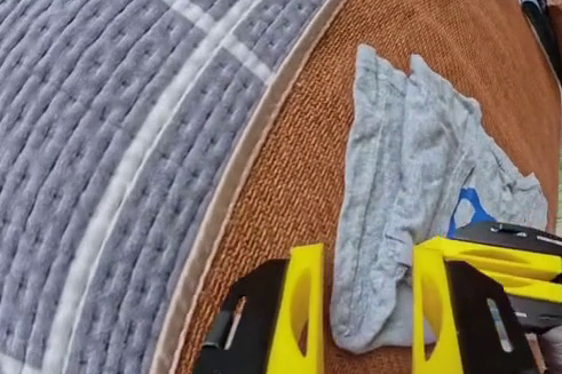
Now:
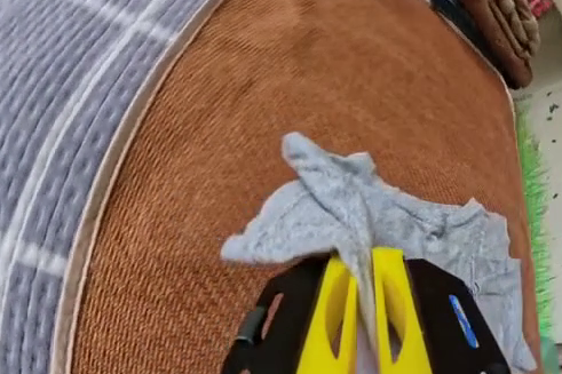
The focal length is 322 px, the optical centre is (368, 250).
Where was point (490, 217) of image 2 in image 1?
[540, 195]
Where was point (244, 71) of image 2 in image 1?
[409, 1]
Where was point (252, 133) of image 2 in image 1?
[412, 49]
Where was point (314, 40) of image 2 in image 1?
[450, 1]
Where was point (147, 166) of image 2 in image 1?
[345, 34]
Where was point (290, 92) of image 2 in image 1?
[435, 32]
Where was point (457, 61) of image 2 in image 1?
[532, 61]
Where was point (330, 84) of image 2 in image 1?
[458, 39]
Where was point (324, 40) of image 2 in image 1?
[456, 4]
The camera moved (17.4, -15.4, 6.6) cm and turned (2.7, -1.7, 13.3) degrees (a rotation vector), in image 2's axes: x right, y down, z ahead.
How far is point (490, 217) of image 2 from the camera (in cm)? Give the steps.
Match in image 1: (540, 195)
Lens distortion: too large to triangulate
Depth ≈ 81.5 cm
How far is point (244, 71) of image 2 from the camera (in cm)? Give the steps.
Match in image 1: (409, 1)
Lens distortion: too large to triangulate
Depth ≈ 42.2 cm
